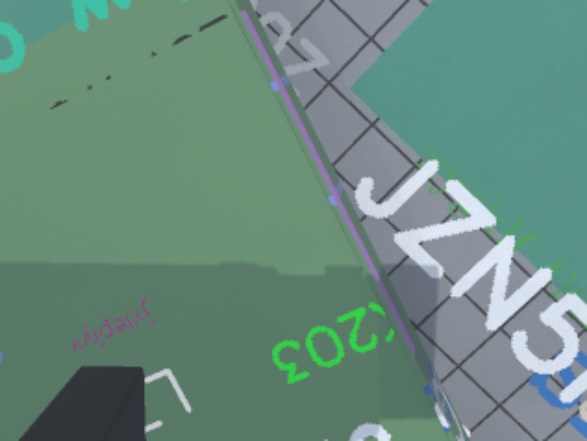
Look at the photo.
the book at pixel (56, 226) range from camera = 6.7 inches
pixel (76, 323) distance from the book at pixel (56, 226) = 0.7 inches
depth at pixel (141, 293) = 6.8 inches
dist pixel (358, 228) to pixel (489, 330) = 1.3 inches
pixel (489, 330) camera distance = 7.1 inches
pixel (358, 228) depth value = 6.8 inches
direct distance pixel (37, 341)–pixel (141, 293) = 0.9 inches
